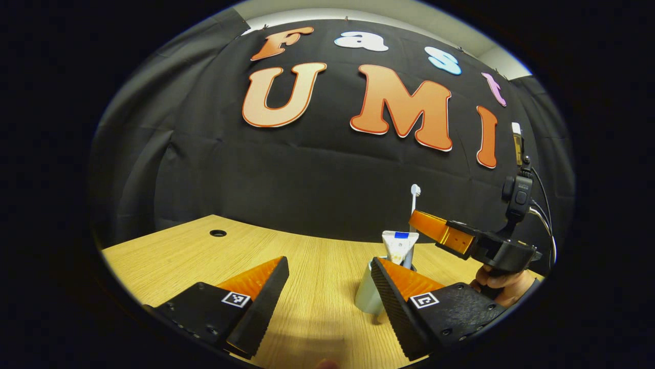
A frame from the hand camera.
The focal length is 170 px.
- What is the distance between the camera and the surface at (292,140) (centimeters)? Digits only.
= 52.7
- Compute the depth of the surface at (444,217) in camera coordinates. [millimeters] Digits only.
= 541
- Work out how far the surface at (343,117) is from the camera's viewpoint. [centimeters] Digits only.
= 50.3
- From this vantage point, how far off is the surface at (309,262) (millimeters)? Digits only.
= 390
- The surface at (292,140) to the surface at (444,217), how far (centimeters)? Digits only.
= 68.7
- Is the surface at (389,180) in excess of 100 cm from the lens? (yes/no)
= no
